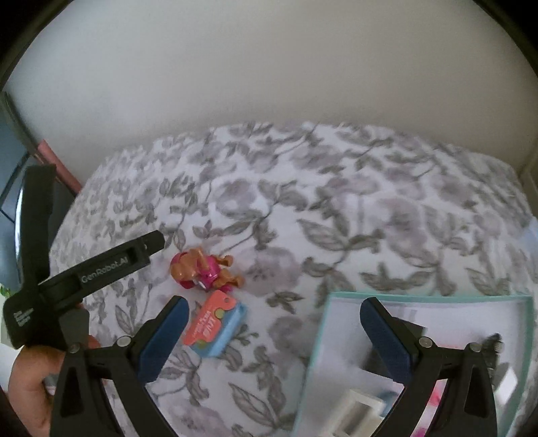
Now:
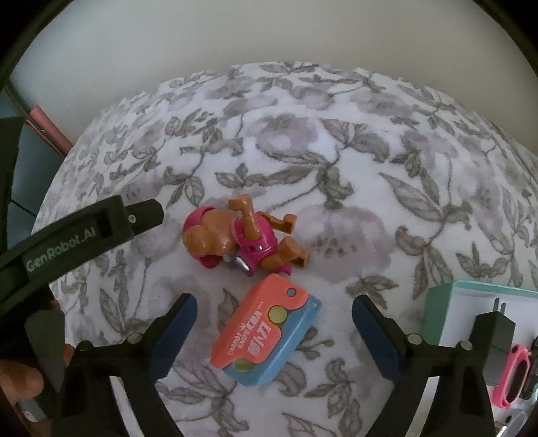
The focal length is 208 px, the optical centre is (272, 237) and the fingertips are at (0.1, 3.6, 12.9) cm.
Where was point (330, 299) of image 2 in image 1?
[256, 306]
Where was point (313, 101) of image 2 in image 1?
[261, 164]
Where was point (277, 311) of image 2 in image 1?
[219, 311]
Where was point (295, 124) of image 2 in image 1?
[241, 190]
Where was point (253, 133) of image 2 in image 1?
[216, 197]
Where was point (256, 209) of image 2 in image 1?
[212, 252]
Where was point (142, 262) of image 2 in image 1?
[146, 286]
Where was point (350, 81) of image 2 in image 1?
[294, 138]
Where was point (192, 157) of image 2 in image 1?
[178, 216]
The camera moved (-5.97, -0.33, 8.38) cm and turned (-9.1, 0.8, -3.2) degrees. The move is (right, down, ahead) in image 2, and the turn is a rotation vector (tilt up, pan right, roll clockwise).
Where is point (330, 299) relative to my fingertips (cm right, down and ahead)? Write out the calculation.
In image 1: (256, 306)
Lens distortion: small
With the camera's turn undone = (256, 306) rotated by (9.1, -0.8, 3.2) degrees = (251, 270)
Disparity in x = 251 − 330 = -79 px
Pixels from centre = 251 − 272 = -21 px
Depth = (focal length × move right − pixels from centre × move ahead) / disparity = (208 × (-5.97) − (-21) × 8.38) / (-79) = (-1241.76 − (-175.98)) / (-79) = -1065.78 / (-79) = 13.5 cm
Right of the camera ≈ 4.0 cm
Down from the camera ≈ 4.3 cm
From the fingertips = (right, down, depth) − fingertips = (4.0, 4.3, 13.5) − (0.1, 3.6, 12.9) = (3.9, 0.7, 0.6) cm
If I closed now, would that point be between the fingertips? maybe
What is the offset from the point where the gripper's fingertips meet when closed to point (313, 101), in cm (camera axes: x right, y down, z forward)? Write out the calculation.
In image 1: (261, 164)
Lens distortion: too large to triangulate
Depth by eye ≈ 19.3 cm
Right of the camera ≈ 4.5 cm
Down from the camera ≈ -15.2 cm
From the fingertips = (right, down, depth) − fingertips = (4.5, -15.2, 19.3) − (0.1, 3.6, 12.9) = (4.4, -18.8, 6.4) cm
If I closed now, would that point be between the fingertips? no
